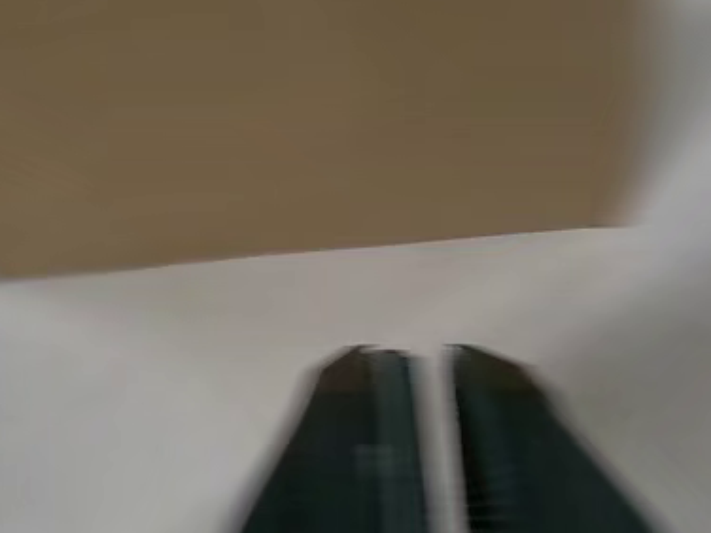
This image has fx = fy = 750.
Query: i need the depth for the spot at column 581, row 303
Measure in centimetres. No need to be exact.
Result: 19 cm.
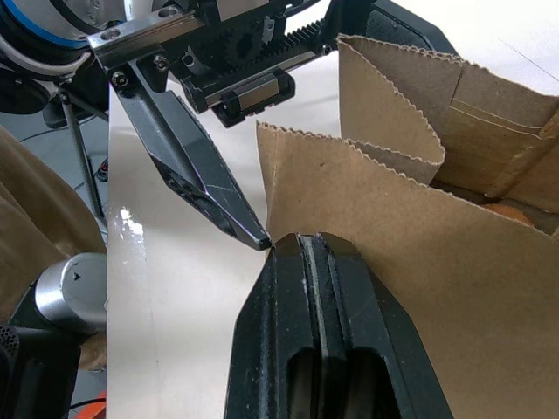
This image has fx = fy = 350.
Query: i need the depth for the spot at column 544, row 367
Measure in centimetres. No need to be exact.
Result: 9 cm.
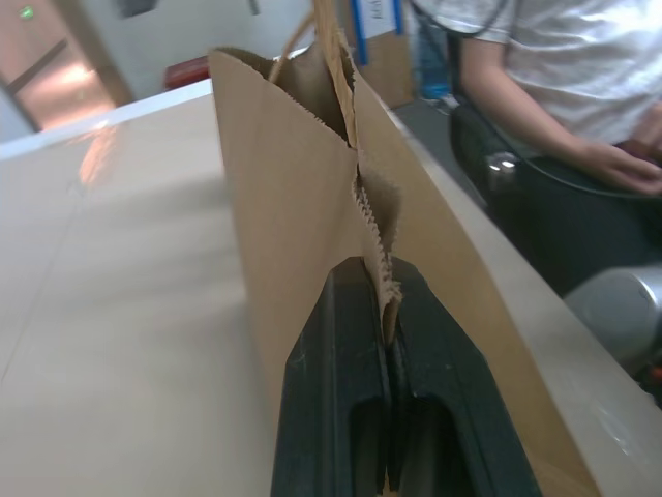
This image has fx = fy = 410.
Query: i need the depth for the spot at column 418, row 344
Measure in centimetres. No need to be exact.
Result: 6 cm.
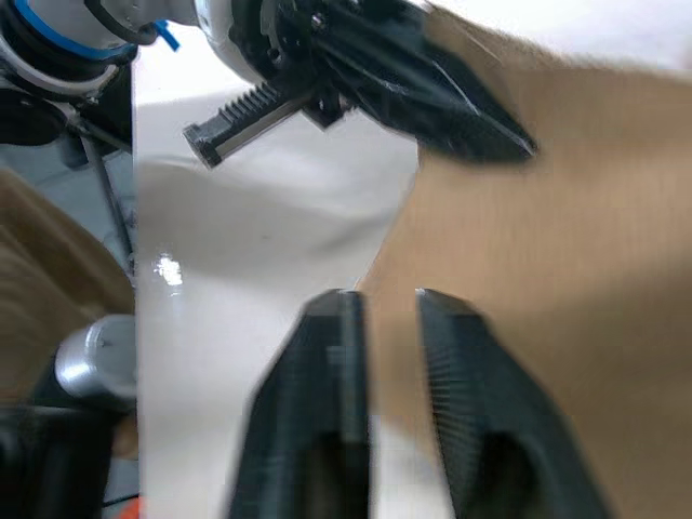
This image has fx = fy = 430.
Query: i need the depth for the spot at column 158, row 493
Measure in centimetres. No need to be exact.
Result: 18 cm.
